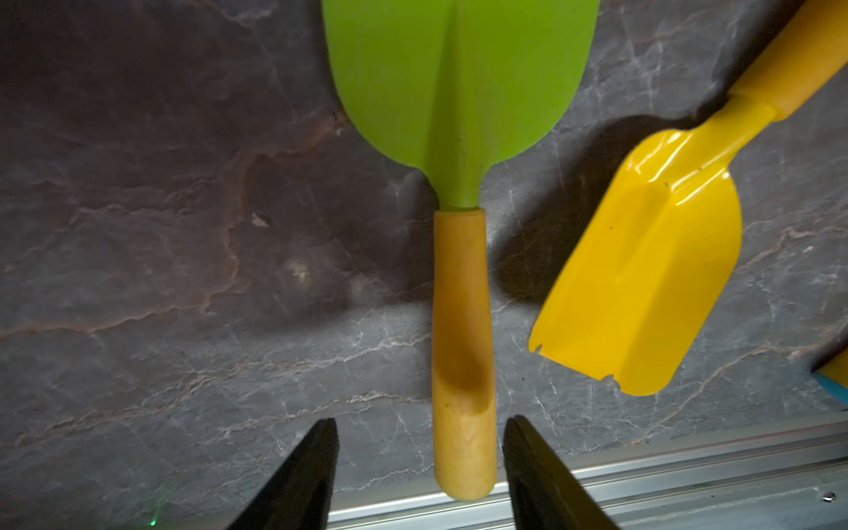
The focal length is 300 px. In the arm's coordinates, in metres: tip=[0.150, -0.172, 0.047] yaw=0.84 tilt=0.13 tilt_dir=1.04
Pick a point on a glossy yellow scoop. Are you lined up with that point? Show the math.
Glossy yellow scoop: at (649, 267)
Spot straight below the gripper: (409, 346)
Gap right in the picture ≈ 0.096 m
Gap up in the picture ≈ 0.034 m
Picture right, in the arm's axes = (cos(yaw), sin(yaw)) = (cos(0.84), sin(0.84)) = (0.667, 0.745)
Picture up, in the arm's axes = (-sin(yaw), cos(yaw)) = (-0.745, 0.667)
Move = gap right × picture right + gap up × picture up = 0.096 × (0.667, 0.745) + 0.034 × (-0.745, 0.667) = (0.039, 0.094) m
Goal = tip + move = (0.150, -0.172) + (0.039, 0.094) = (0.189, -0.078) m
Distance to move = √(0.039² + 0.094²) = 0.102 m
Lined up (within 0.02 m)? 0.102 ≥ 0.02, so no
